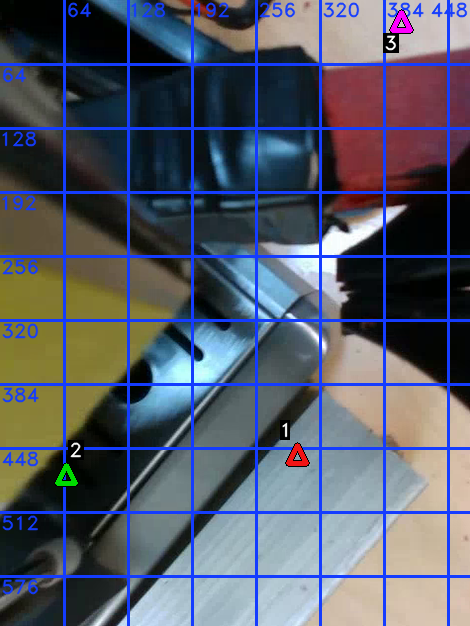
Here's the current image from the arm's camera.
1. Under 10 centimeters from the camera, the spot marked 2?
No
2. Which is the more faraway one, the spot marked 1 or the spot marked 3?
spot marked 3
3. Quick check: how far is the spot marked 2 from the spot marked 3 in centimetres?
26.5
